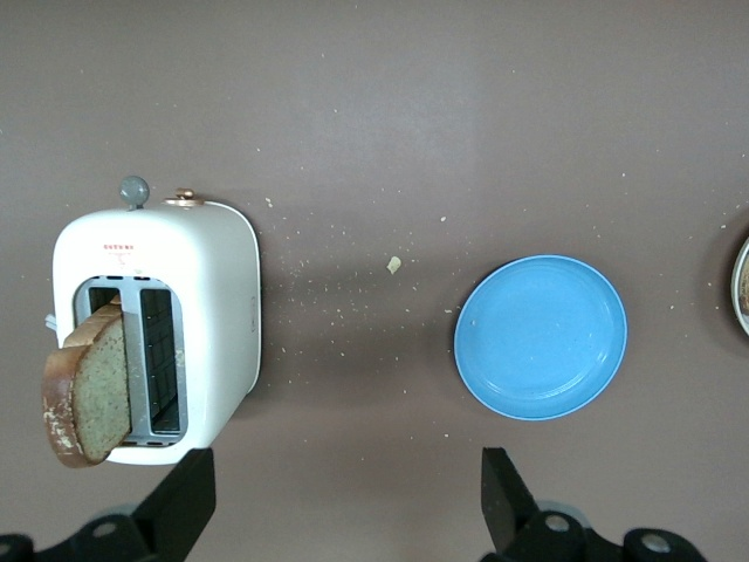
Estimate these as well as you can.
Of the slice located at column 84, row 386 and the blue plate located at column 542, row 327, the fingertips are closer to the slice.
The left/right displacement of the toaster located at column 178, row 258 relative to the tool tip is 14.8 centimetres left.
The gripper's remaining advance to be level with the toaster located at column 178, row 258 is 20.0 centimetres.
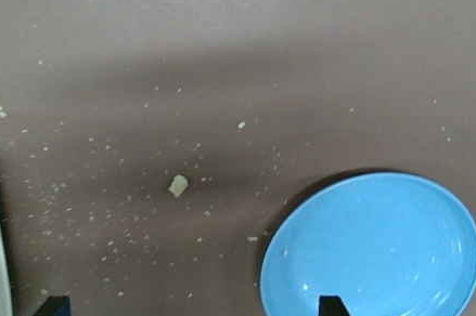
The left/right displacement of the blue plate located at column 386, row 241 relative to the tool tip is 16.0 centimetres right.
The gripper's remaining advance to be level with the blue plate located at column 386, row 241 is 21.7 centimetres.
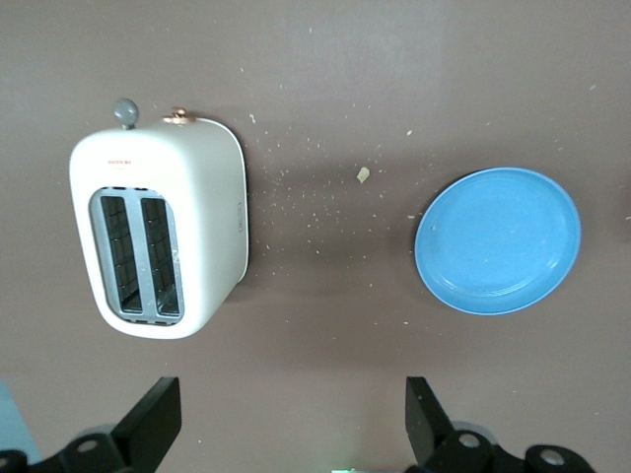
The left/right displacement of the plate located at column 498, row 241 relative to the tool tip is 24.4 centimetres right.
The gripper's remaining advance to be level with the plate located at column 498, row 241 is 33.6 centimetres.
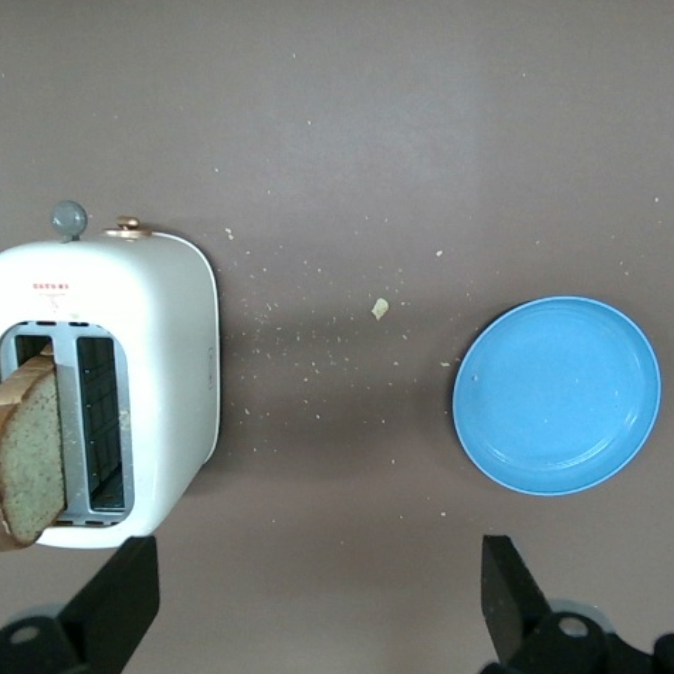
The left/right displacement of the blue plate located at column 558, row 383 relative to the tool tip is 20.7 centimetres right.
The gripper's remaining advance to be level with the blue plate located at column 558, row 383 is 37.3 centimetres.
